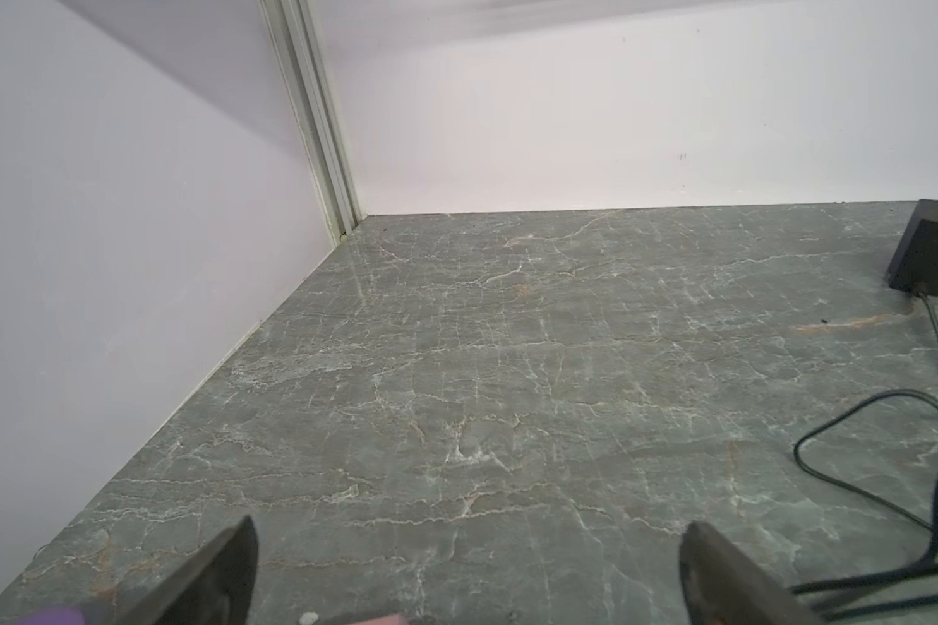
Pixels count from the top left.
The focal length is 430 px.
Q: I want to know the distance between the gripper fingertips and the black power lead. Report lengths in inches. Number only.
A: 6.4
